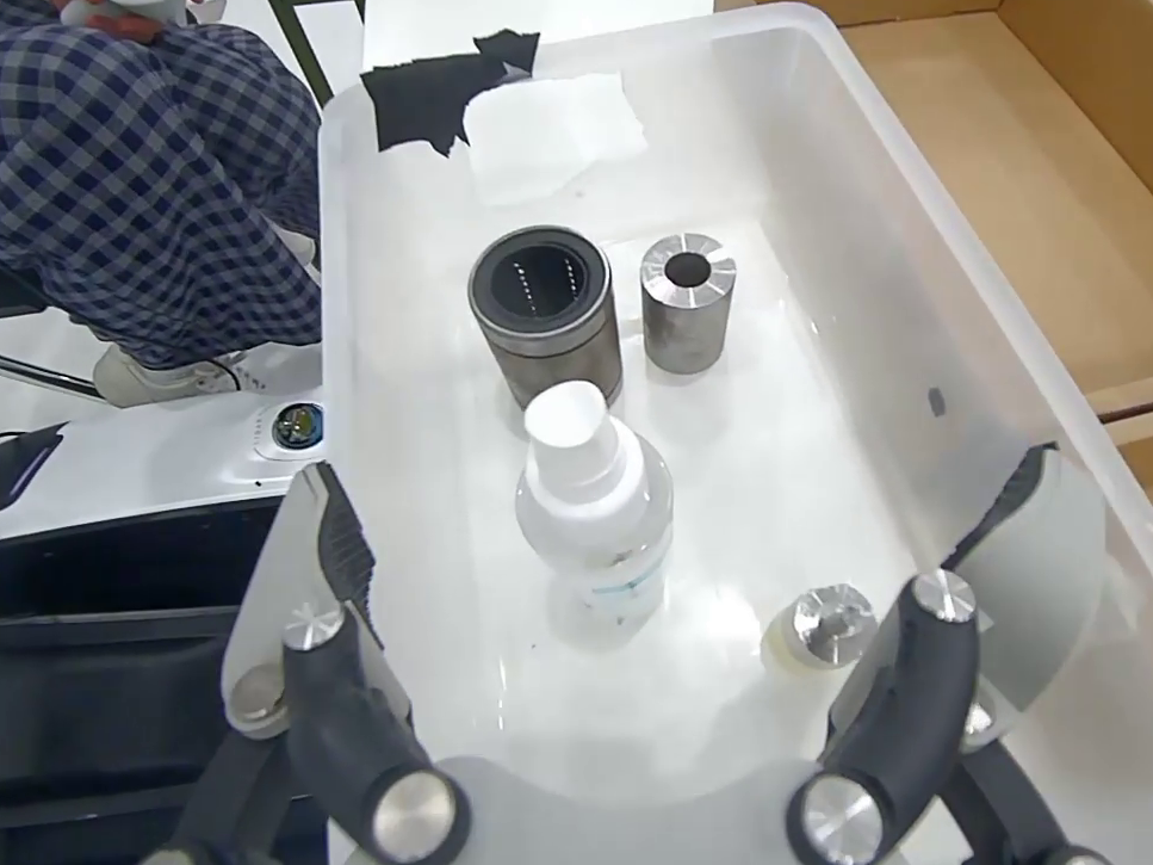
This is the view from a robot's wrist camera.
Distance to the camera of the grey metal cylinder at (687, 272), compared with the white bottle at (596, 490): farther.
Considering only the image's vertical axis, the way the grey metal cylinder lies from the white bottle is up.
